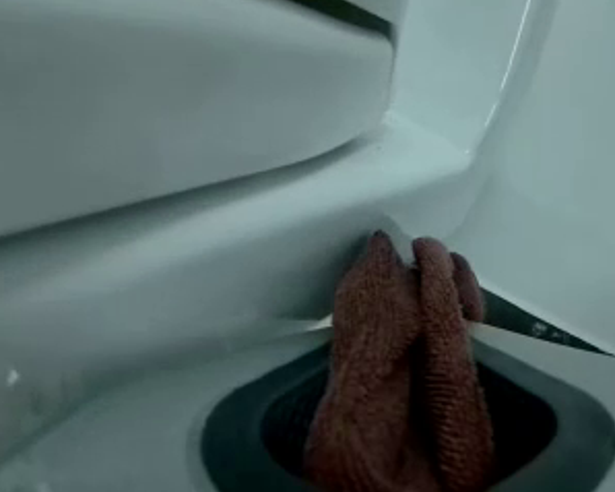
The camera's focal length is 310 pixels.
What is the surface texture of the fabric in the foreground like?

It has a nubby, looped texture like terry towelling.

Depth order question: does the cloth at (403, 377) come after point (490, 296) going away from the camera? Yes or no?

no

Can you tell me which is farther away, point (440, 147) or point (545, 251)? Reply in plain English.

Point (545, 251) is the more distant one.

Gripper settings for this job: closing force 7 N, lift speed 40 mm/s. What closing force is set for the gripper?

The closing force is set to 7 N.

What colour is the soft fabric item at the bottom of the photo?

Reddish brown

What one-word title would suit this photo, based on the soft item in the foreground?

Cloth

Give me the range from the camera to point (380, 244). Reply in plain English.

It's about 10.9 cm away.

